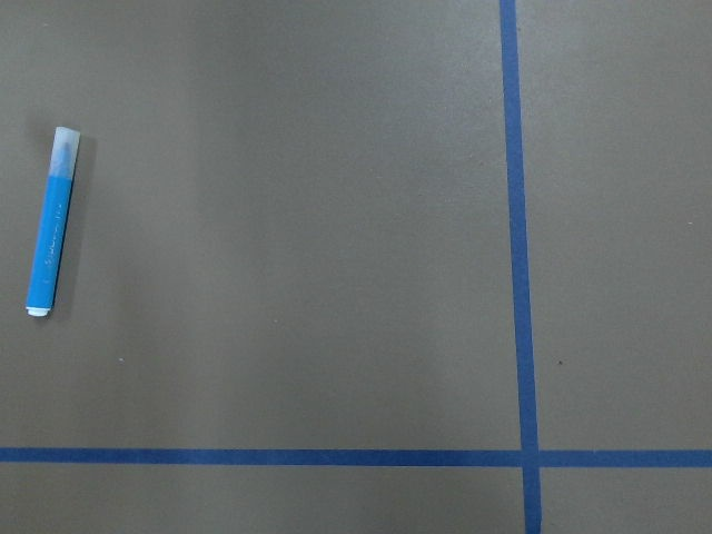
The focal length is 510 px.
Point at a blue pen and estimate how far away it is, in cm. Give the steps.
Pixel: (56, 208)
Edge pixels: (37, 316), (68, 129)
Span in pixels = √((68 - 37)² + (316 - 129)²) = 190 px
Actual span ≈ 13.4 cm
Distance from the camera = focal length × actual span / span in pixels = 510 × 13.4 / 190 = 36.0 cm
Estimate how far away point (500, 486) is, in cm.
31.4
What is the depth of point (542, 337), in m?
0.32
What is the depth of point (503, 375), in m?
0.32
